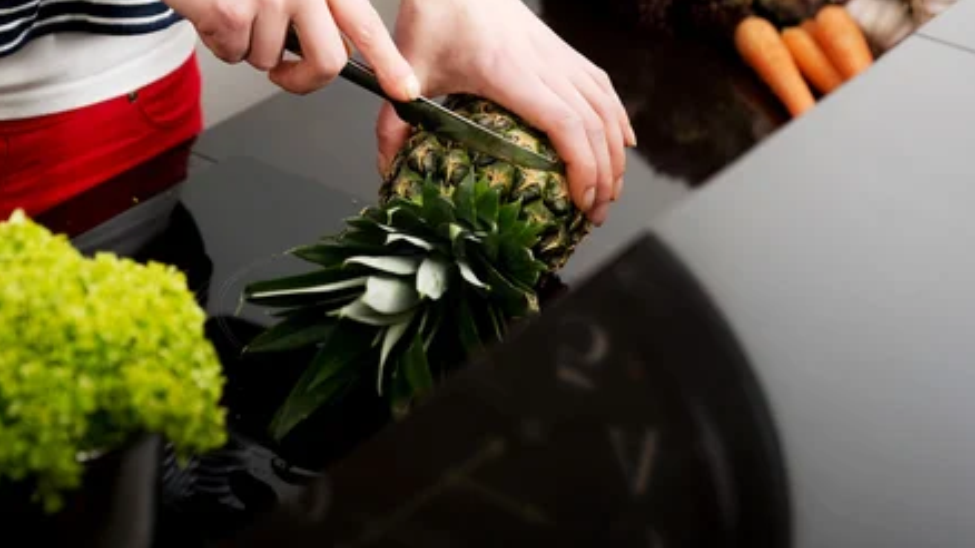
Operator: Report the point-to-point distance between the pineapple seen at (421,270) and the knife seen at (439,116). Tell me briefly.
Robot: About 0.18 m, straight-line.
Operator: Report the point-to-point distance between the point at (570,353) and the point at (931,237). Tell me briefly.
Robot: About 0.23 m, straight-line.
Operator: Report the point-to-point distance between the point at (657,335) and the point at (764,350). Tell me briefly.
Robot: About 0.05 m, straight-line.
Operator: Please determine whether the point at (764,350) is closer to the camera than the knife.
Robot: Yes
